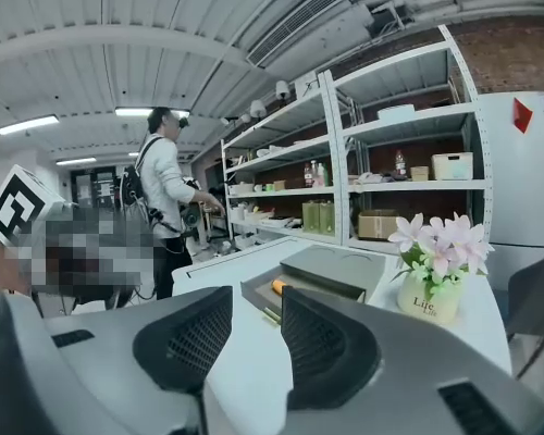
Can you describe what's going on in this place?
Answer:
This is an indoor workspace seen past the dark jaws of a gripper, with a white table in front holding a flower pot and an open box with an orange item. Behind it stand tall white metal shelves stocked with bottles, boxes and other goods against a brick wall. A person in a light top and dark trousers stands to the left, wearing something strapped on their back, and part of the image is pixelated.
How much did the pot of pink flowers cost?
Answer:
The photo doesn't show a price, so I can't tell what it cost.
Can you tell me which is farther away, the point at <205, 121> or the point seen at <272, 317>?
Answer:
The point at <205, 121>.
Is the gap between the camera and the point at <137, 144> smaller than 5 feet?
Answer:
No.
